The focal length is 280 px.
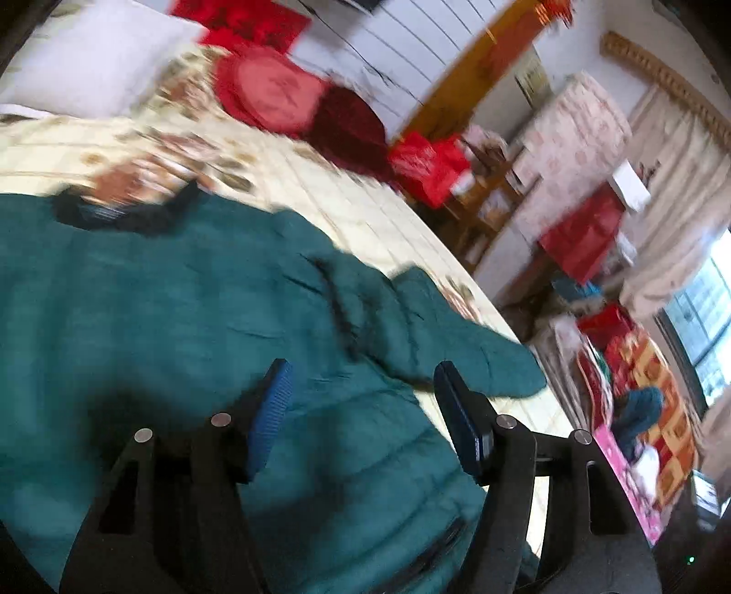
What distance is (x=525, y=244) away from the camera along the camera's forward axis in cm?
150.1

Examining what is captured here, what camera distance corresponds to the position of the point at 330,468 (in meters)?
0.156

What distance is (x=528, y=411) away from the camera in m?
0.398

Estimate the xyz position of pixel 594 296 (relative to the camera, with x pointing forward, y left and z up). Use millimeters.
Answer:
(1217, -1333, 20)

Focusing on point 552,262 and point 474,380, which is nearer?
point 474,380

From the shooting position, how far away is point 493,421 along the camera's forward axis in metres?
0.074

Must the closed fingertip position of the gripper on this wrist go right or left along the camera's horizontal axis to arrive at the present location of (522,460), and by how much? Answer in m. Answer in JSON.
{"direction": "right", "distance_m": 0.042}

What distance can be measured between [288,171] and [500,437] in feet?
1.791

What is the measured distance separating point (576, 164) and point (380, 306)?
1731 mm

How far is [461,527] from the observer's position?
0.163m

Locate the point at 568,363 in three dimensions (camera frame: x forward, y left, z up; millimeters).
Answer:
(826, -766, -237)

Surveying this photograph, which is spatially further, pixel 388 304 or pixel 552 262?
pixel 552 262

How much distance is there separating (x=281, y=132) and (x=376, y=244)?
1.953ft

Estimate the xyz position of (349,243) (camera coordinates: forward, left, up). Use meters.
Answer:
(0.424, 0.019, 0.085)

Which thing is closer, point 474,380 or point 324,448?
point 324,448

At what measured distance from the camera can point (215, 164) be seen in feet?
1.199

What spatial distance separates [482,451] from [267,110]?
954mm

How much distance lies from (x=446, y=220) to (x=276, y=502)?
49.11 inches

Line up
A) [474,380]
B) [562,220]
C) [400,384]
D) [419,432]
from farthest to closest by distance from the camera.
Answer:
1. [562,220]
2. [474,380]
3. [400,384]
4. [419,432]

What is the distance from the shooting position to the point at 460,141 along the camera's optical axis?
3.674 ft

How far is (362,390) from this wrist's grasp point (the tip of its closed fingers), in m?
0.094

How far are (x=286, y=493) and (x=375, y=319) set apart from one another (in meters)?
0.165

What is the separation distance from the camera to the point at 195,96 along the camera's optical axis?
538 mm

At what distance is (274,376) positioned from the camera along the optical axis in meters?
0.096

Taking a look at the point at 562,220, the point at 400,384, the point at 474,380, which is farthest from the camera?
the point at 562,220

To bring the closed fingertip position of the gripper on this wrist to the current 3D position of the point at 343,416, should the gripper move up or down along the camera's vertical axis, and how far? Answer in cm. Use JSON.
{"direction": "down", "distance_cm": 4.9}

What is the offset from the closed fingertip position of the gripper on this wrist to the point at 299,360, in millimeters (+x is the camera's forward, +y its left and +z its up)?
(72, 46, -10)
